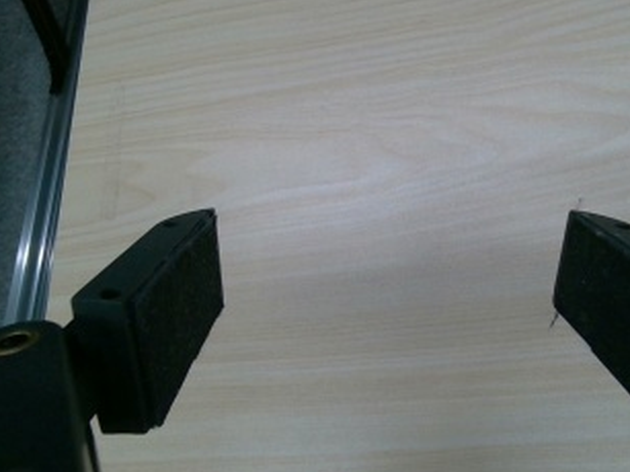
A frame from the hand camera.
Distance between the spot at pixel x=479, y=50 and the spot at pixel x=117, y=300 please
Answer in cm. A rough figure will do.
22 cm
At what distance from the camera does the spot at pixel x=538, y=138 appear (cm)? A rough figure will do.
Somewhere near 20 cm.
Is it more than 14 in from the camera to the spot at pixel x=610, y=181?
No.
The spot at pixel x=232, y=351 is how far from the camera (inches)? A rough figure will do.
The camera is 8 in from the spot at pixel x=232, y=351.
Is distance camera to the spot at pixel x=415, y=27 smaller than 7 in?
No.
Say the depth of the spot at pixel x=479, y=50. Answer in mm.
Somewhere near 222 mm.
